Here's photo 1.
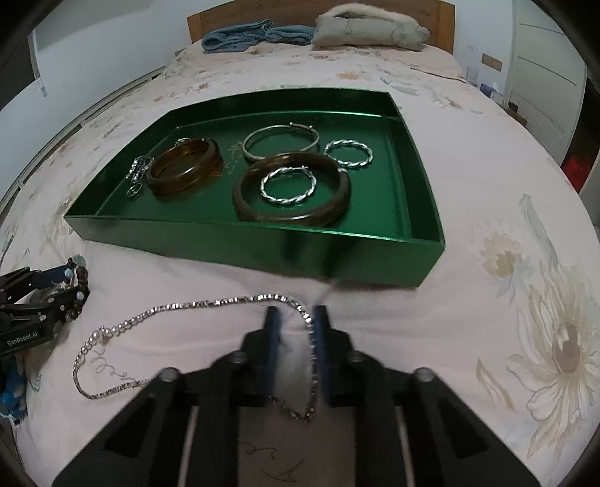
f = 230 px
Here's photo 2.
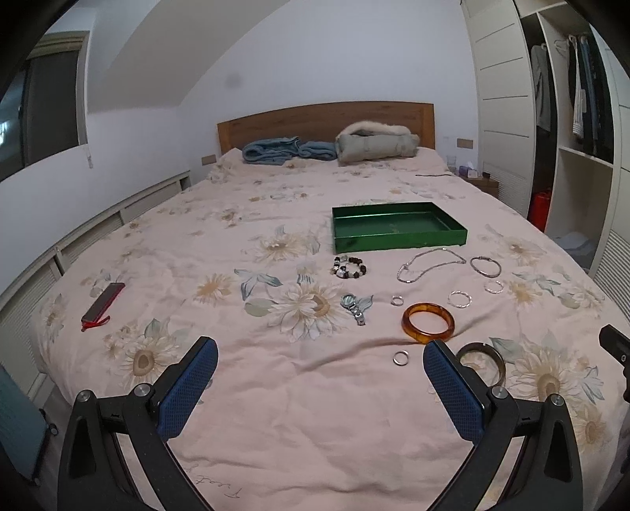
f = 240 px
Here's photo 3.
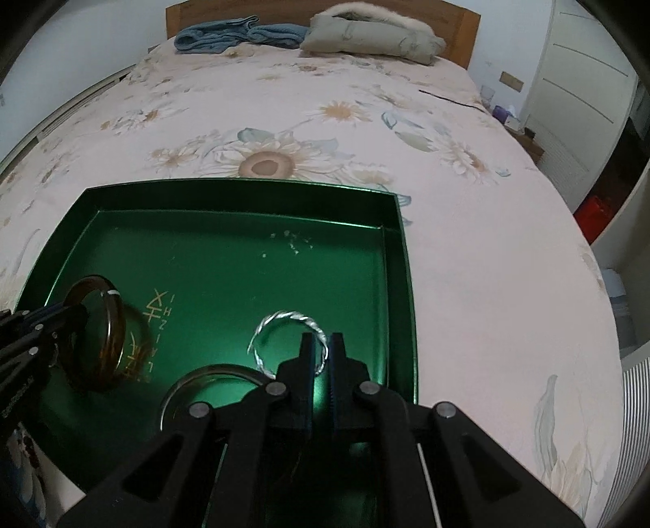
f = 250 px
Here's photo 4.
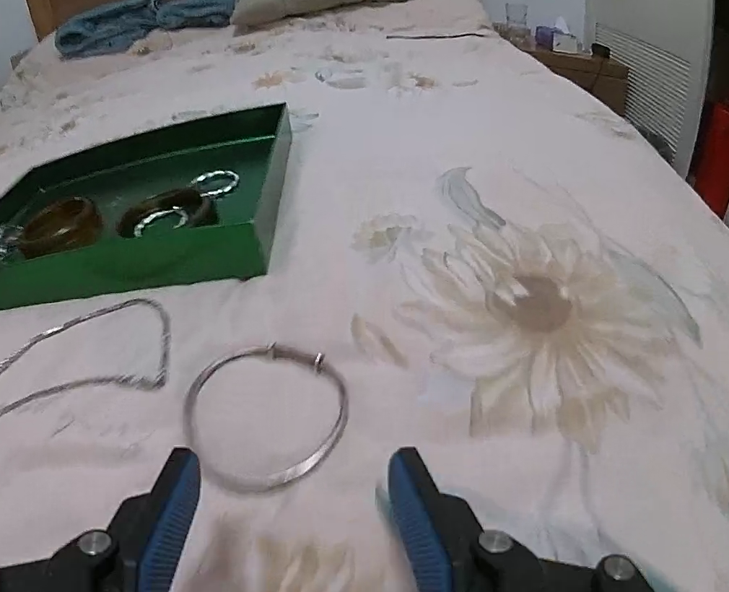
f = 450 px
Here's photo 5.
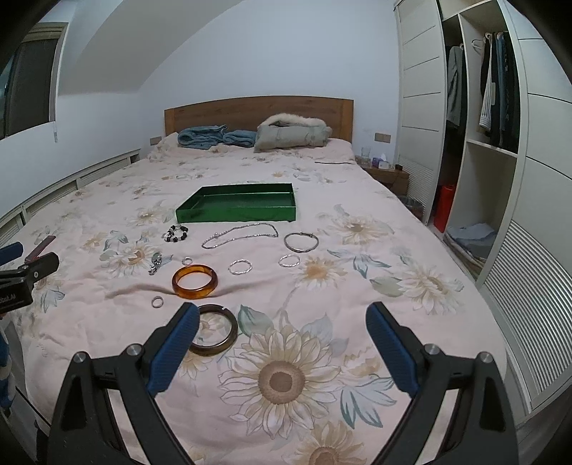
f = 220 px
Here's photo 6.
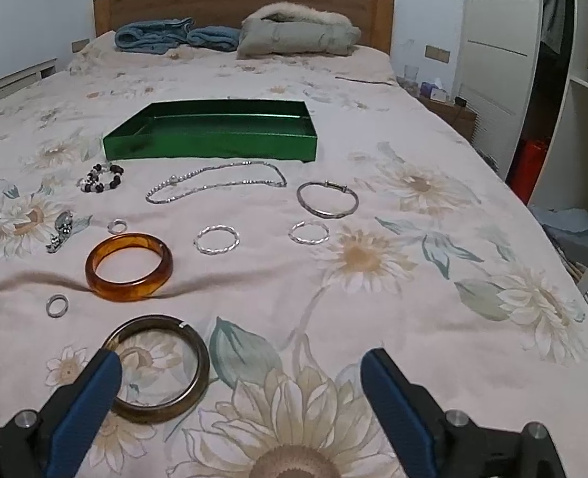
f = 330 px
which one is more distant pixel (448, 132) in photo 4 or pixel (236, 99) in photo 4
pixel (236, 99) in photo 4
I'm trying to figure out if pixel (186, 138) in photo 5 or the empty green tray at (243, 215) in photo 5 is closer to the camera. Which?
the empty green tray at (243, 215) in photo 5
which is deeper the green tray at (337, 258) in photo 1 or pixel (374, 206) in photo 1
pixel (374, 206) in photo 1
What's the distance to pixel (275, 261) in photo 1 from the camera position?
10.7 cm
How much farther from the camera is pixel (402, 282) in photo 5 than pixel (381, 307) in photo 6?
7.7 cm
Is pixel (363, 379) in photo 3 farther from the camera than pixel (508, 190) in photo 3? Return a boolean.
false
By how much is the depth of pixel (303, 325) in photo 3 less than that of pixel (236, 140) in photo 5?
143.4 cm
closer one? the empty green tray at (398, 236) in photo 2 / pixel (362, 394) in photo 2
pixel (362, 394) in photo 2
